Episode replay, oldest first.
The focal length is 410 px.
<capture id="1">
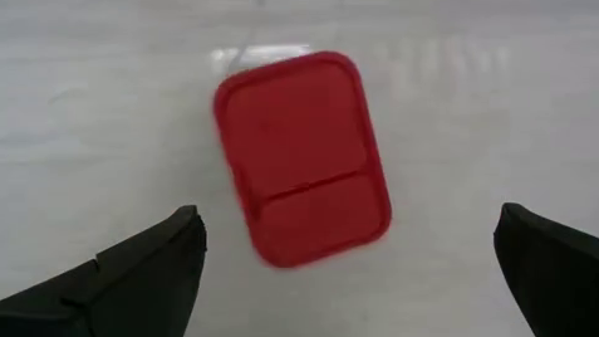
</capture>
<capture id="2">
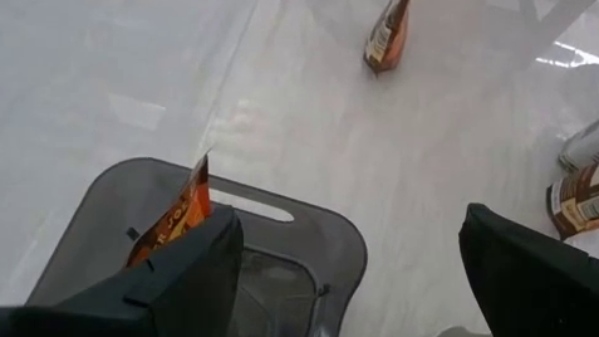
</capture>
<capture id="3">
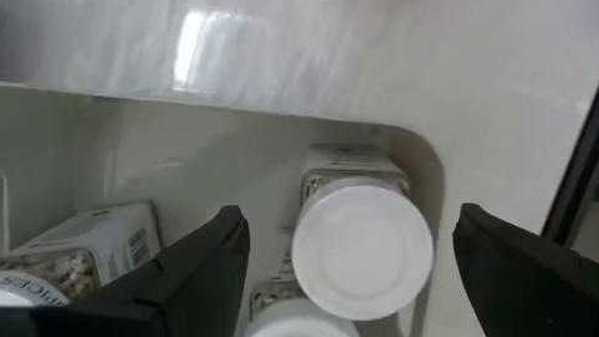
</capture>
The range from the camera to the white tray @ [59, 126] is 22.6 centimetres.
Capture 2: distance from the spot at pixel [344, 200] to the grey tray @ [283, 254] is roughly 6.3 centimetres
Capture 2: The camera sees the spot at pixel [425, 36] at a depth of 39.1 centimetres.
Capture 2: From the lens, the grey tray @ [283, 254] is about 27.9 centimetres away.
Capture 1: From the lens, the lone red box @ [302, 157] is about 12.6 centimetres away.
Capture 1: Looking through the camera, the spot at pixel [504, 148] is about 22.5 centimetres away.
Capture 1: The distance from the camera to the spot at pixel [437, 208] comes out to 22.7 centimetres.
